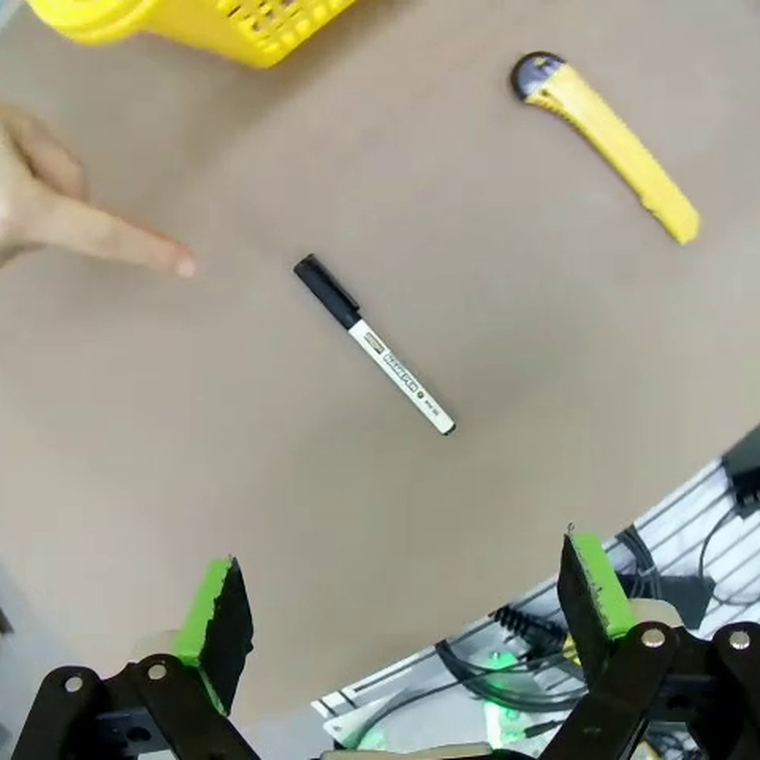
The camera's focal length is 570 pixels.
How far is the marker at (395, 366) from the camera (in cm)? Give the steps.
True size ≈ 13.8 cm
Edges: (301, 260), (453, 430)
Size in the image = sqrt((453 - 301)^2 + (430 - 260)^2) = 228 px
Distance = focal length * true size / size in the image = 570 * 13.8 / 228 = 34.5 cm
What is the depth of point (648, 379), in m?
0.324
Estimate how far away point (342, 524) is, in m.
0.377
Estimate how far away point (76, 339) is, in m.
0.383
